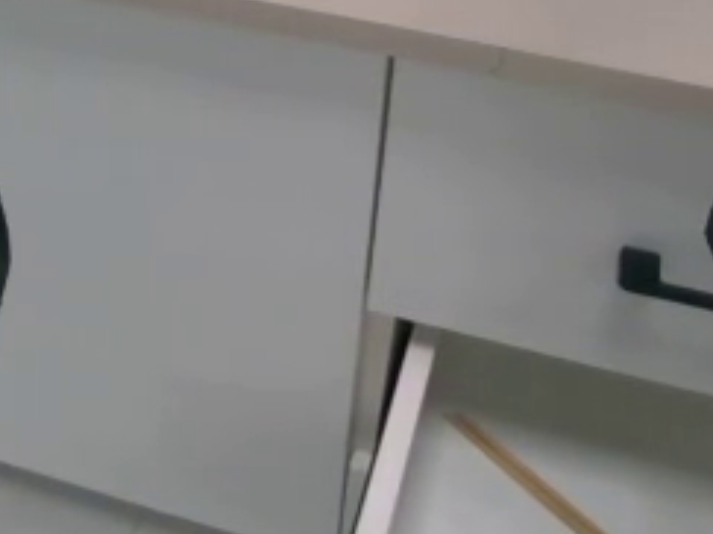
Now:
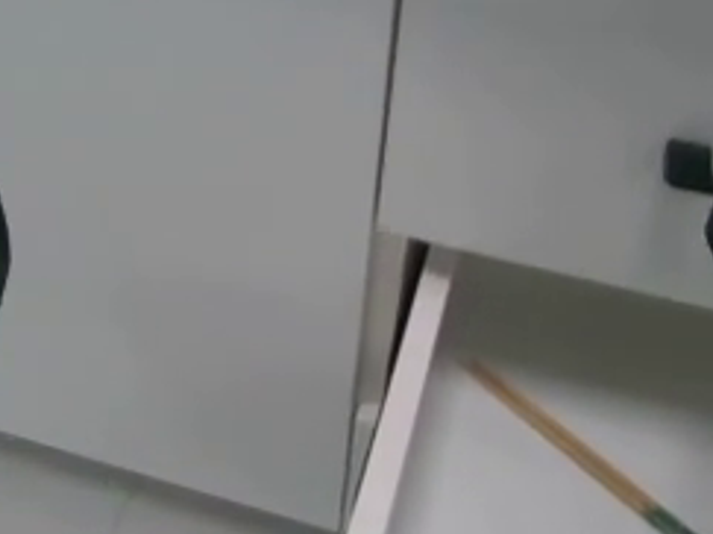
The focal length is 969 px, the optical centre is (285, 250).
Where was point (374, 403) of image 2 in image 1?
[366, 452]
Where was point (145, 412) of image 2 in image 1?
[153, 455]
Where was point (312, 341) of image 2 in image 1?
[308, 400]
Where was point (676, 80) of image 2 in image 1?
[626, 203]
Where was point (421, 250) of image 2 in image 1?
[406, 327]
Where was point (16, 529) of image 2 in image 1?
out of view
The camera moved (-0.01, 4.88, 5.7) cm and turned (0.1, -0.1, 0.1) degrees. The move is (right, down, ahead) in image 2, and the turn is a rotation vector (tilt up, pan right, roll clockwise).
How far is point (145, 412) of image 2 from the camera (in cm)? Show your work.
Same point in image 1: (153, 455)
Lens distortion: small
With the camera's turn undone = (153, 455) rotated by (-0.1, 0.1, -0.1) degrees = (155, 457)
Parallax in y = 457 - 412 = 45 px
Pixels from centre = 457 - 250 = 207 px
Depth = (focal length * move down - pixels from centre * move ahead) / parallax = (969 * 4.88 - 207 * 5.7) / 45 = (4728.72 - 1179.9) / 45 = 3548.82 / 45 = 78.9 cm
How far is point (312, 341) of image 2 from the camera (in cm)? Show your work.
Same point in image 1: (308, 400)
Lens distortion: small
With the camera's turn undone = (308, 400) rotated by (-0.1, 0.1, -0.1) degrees = (310, 402)
Parallax in y = 402 - 341 = 61 px
Pixels from centre = 402 - 250 = 152 px
Depth = (focal length * move down - pixels from centre * move ahead) / parallax = (969 * 4.88 - 152 * 5.7) / 61 = (4728.72 - 866.4) / 61 = 3862.32 / 61 = 63.3 cm
